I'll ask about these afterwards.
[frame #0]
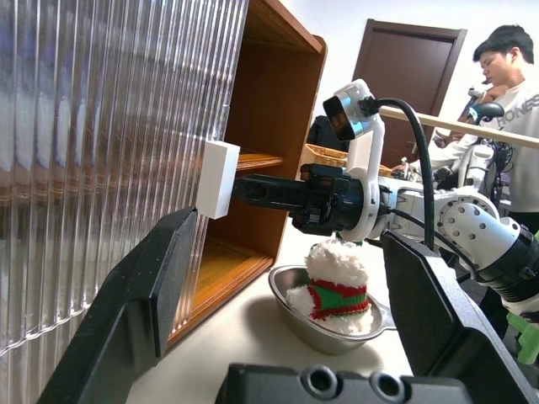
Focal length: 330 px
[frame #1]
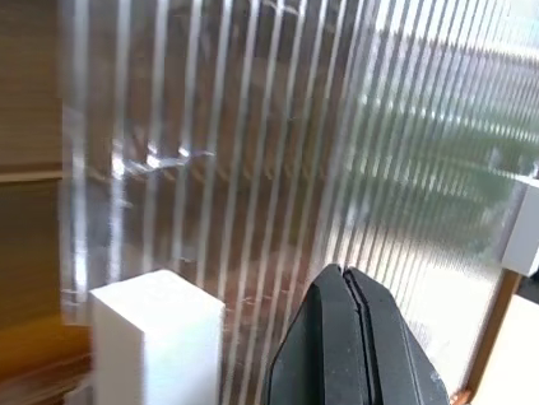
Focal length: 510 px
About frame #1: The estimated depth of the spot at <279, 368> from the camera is 74 millimetres.
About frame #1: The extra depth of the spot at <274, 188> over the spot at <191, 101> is 27 millimetres.
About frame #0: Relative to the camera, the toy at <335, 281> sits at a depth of 367 millimetres.
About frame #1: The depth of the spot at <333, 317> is 81 millimetres.
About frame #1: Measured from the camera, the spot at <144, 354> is 87 millimetres away.
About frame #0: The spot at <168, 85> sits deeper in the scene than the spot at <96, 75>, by 47 millimetres.
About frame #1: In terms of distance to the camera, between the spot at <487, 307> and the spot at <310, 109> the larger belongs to the spot at <487, 307>.
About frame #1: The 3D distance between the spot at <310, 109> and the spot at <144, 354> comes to 80 millimetres.
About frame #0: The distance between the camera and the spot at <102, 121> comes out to 171 millimetres.
